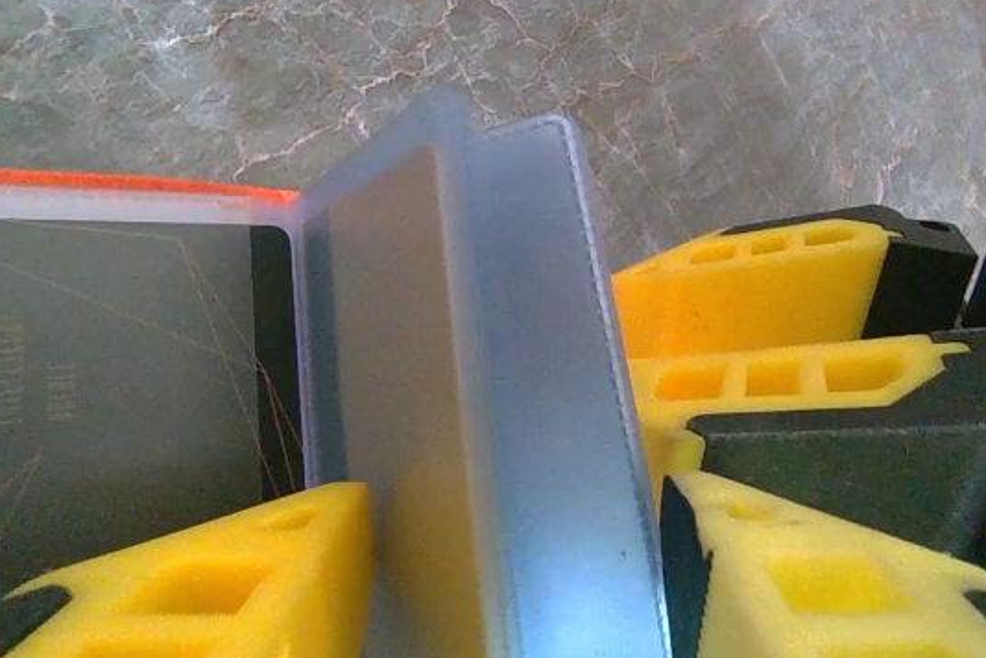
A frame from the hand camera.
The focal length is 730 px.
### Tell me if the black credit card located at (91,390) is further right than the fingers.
No

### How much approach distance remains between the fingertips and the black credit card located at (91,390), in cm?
Roughly 2.1 centimeters

